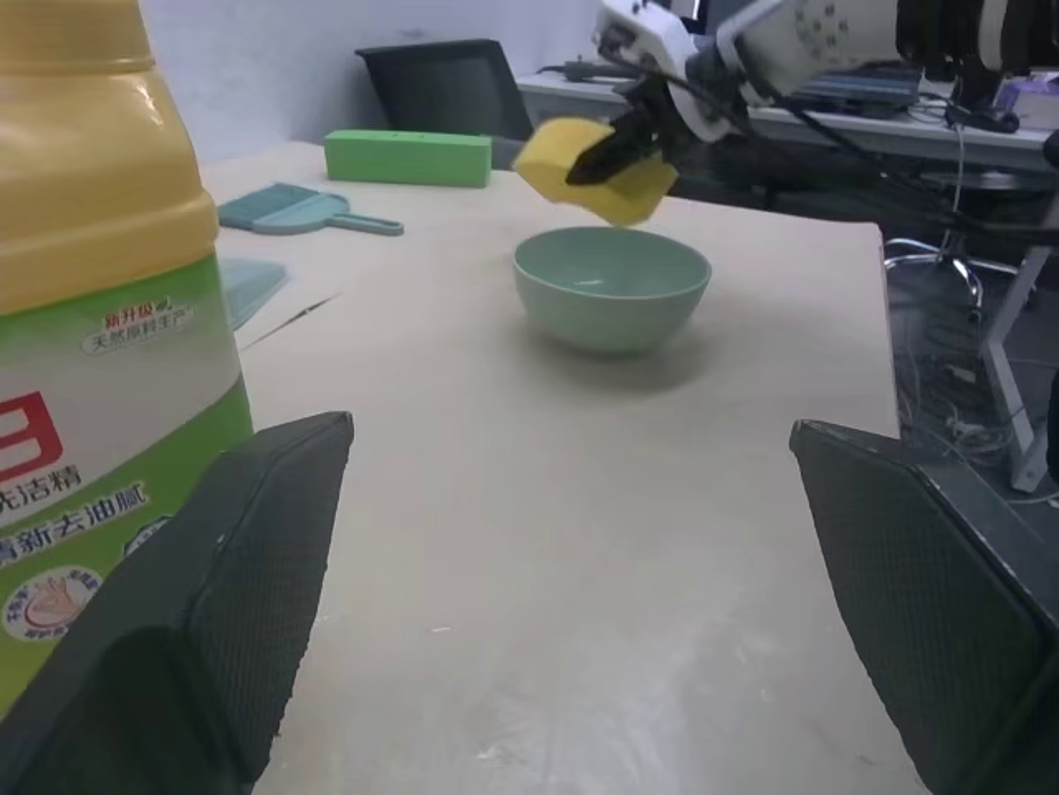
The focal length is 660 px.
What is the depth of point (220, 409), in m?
0.17
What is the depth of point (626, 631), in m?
0.25
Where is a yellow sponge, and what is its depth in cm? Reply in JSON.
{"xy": [626, 199], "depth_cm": 48.6}
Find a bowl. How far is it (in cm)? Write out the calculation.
Pixel: (601, 305)
Edge pixels: (518, 290), (704, 290)
Apparent span = 704 - 518 = 186 px
Physical span ≈ 11.0 cm
Depth = focal length × physical span / apparent span = 660 × 11.0 / 186 = 39.0 cm
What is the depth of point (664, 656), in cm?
24.0
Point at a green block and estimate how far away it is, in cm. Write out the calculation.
Pixel: (361, 156)
Edge pixels: (326, 153), (491, 162)
Apparent span = √((491 - 326)² + (162 - 153)²) = 165 px
Physical span ≈ 19.0 cm
Depth = focal length × physical span / apparent span = 660 × 19.0 / 165 = 76.0 cm
